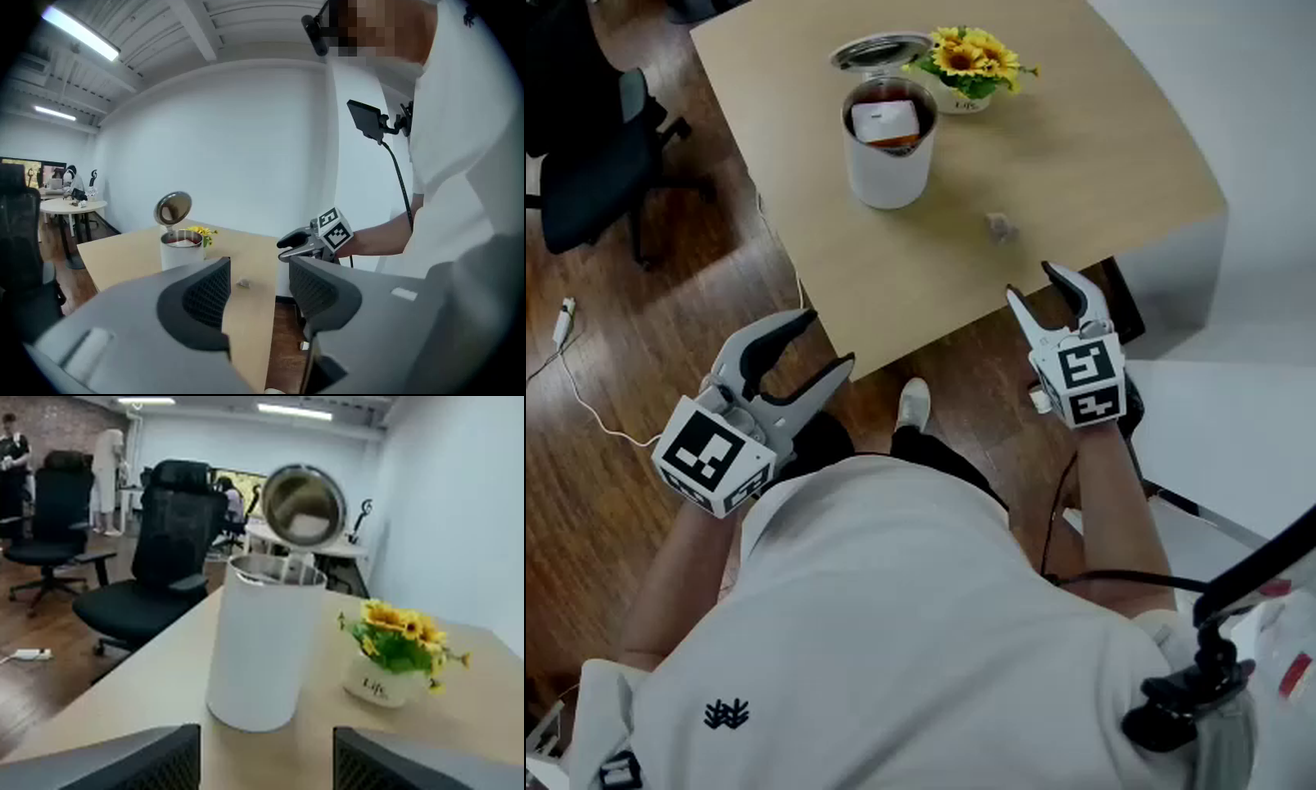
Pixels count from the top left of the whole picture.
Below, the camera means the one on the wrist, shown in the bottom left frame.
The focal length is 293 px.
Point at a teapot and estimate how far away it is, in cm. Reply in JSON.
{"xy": [264, 650], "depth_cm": 35.6}
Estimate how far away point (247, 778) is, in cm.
31.3
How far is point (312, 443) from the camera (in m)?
4.934
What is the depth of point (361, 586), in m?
3.945
